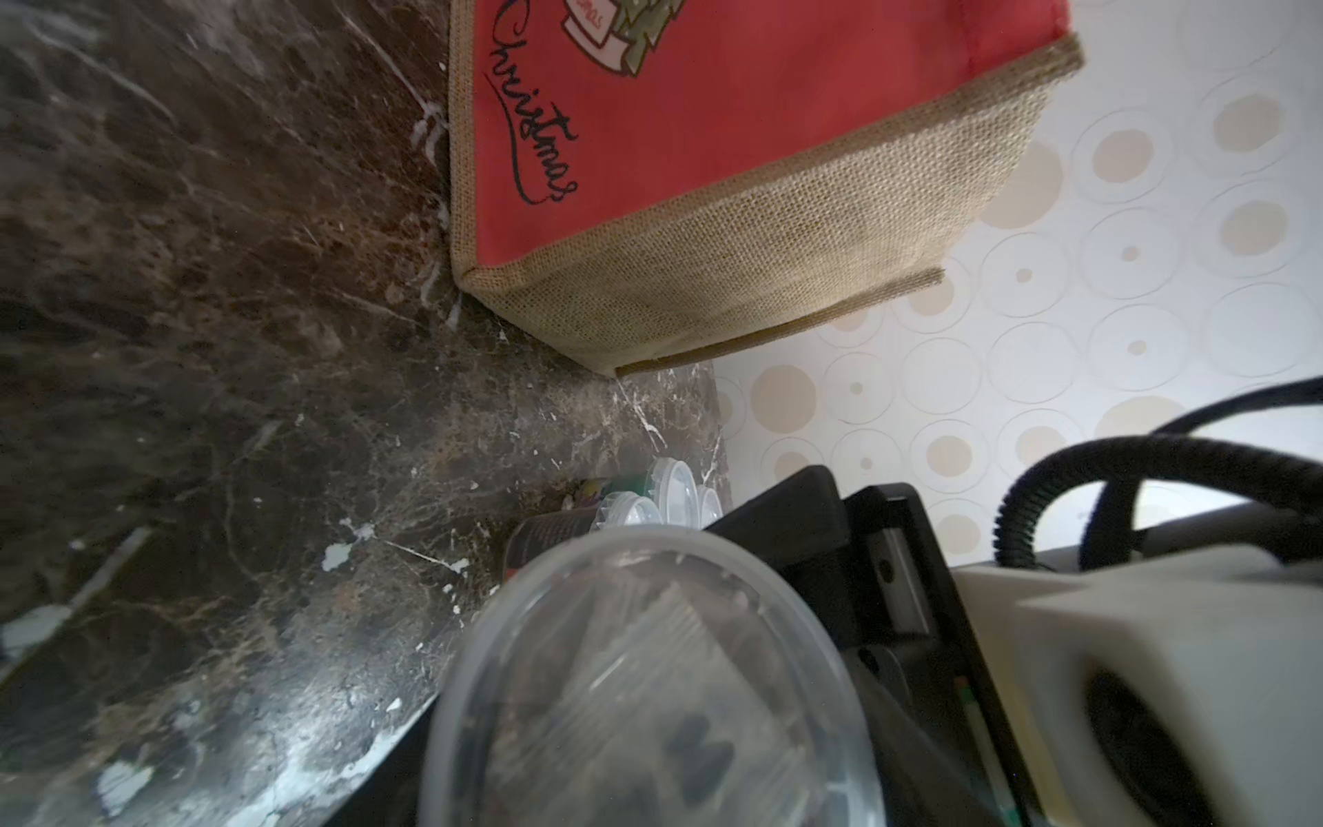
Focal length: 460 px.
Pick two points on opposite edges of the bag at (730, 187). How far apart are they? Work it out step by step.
Actual size ≈ 25.0 cm
Endpoints: (453, 187), (999, 187)
Apparent size = 999 − 453 = 546 px
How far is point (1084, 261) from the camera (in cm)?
60.7
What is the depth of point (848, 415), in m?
0.728
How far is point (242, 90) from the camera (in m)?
0.146
